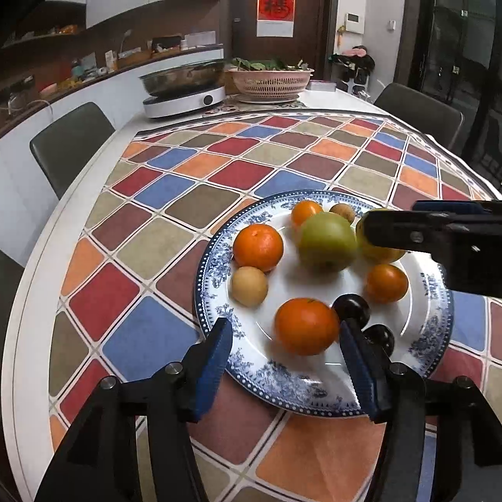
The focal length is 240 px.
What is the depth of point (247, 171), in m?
0.301
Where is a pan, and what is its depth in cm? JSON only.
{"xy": [182, 77], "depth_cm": 41.9}
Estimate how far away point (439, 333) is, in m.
0.152
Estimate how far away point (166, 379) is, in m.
0.070
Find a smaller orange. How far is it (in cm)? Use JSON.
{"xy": [387, 283], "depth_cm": 16.4}
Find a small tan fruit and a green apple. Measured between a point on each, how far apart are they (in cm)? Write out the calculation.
Small tan fruit: pixel (249, 286), depth ~ 16.2 cm
Green apple: pixel (327, 241), depth ~ 15.7 cm
Difference across the image ~ 6.1 cm
Depth difference = 16.2 - 15.7 = 0.5 cm
Total distance = sqrt(difference across the image**2 + depth difference**2) = sqrt(6.1**2 + 0.5**2) = 6.1 cm
